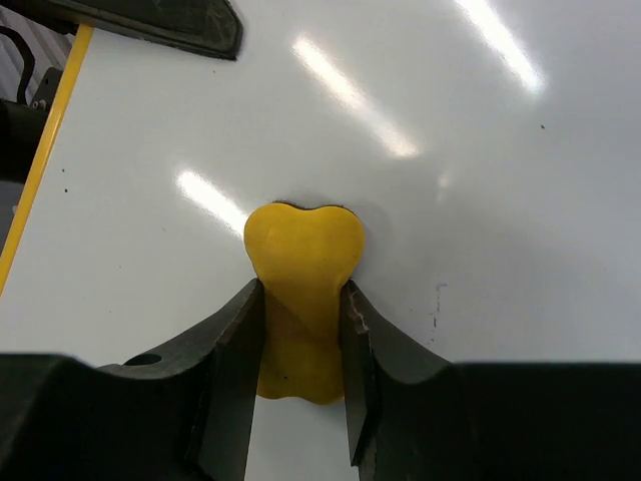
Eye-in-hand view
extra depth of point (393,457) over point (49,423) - 2.7 cm
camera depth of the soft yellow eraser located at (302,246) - 12.3 cm
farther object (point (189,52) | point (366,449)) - Point (189,52)
